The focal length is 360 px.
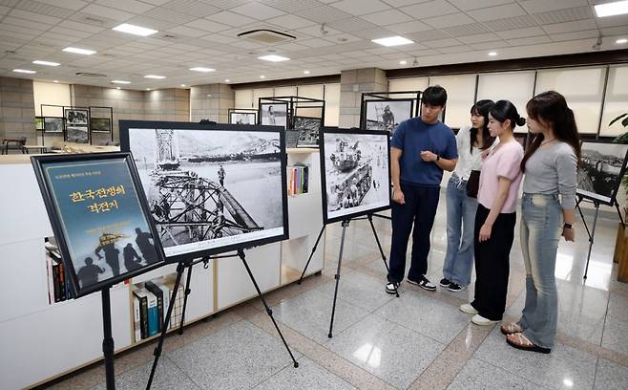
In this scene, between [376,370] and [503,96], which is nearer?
[376,370]

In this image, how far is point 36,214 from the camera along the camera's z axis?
5.51 feet

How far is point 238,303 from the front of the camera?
8.80ft

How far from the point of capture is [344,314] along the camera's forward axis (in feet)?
8.73

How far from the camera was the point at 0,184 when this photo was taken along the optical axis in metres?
1.56

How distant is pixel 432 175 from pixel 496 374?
4.68 ft

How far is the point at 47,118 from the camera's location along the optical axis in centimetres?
1308

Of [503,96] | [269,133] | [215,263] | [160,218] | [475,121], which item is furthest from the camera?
[503,96]

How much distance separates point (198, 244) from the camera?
168cm

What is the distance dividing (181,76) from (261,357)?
11709 millimetres

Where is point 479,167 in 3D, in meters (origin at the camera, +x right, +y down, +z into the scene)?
(1.33, -0.22, 2.91)

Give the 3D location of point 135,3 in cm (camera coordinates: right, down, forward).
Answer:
(-246, -263, 498)

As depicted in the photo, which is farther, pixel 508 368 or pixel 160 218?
pixel 508 368

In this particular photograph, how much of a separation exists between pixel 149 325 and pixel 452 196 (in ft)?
8.14

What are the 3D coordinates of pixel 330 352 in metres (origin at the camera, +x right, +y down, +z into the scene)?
(0.10, 0.95, 2.19)

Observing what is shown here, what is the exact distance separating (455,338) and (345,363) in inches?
32.1

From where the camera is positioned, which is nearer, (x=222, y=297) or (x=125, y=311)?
(x=125, y=311)

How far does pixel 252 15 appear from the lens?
5352 millimetres

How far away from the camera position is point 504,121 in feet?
7.80

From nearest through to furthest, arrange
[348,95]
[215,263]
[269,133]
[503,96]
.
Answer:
[269,133] → [215,263] → [503,96] → [348,95]

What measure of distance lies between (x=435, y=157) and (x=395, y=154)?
31 cm

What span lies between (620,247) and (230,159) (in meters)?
4.23

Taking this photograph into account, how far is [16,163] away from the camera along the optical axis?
1589mm
